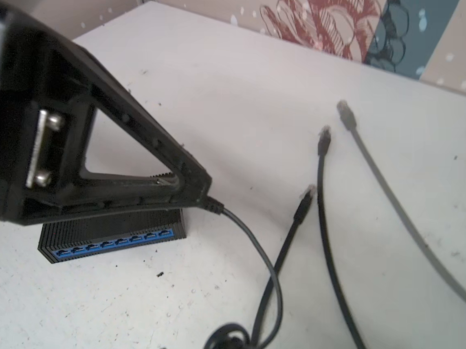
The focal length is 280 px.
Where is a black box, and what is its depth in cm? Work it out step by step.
Location: (71, 239)
Opposite edges: (39, 244), (183, 225)
Apparent size = √((183 - 39)² + (244 - 225)²) = 145 px
True size ≈ 14.0 cm
Distance = focal length × true size / apparent size = 280 × 14.0 / 145 = 27.0 cm
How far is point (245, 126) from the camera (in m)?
0.376
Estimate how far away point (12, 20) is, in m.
0.072
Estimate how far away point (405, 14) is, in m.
0.402
